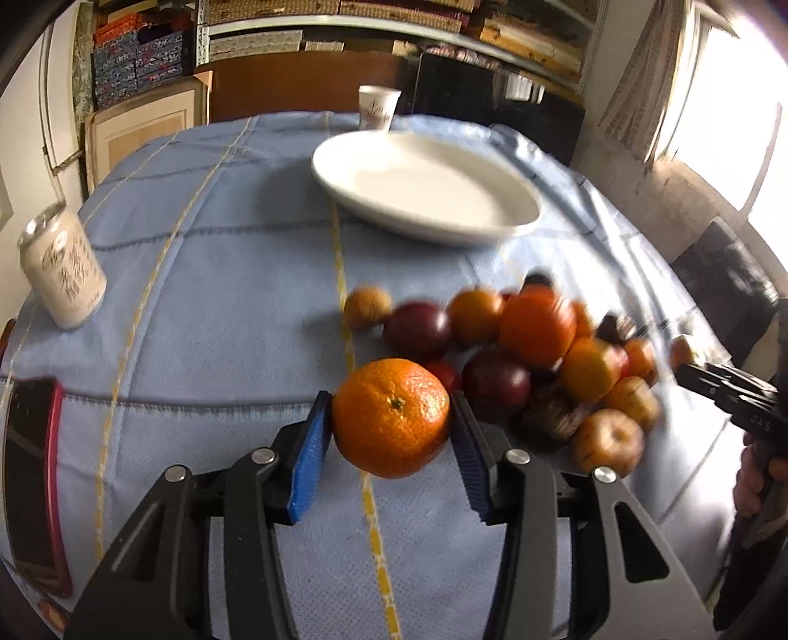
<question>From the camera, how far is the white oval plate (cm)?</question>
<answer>Approx. 32.7 cm</answer>
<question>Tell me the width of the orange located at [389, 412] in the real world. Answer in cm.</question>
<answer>Approx. 4.1 cm</answer>
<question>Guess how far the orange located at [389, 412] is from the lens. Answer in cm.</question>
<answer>Approx. 9.6 cm</answer>
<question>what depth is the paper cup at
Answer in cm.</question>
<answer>Approx. 40.4 cm</answer>
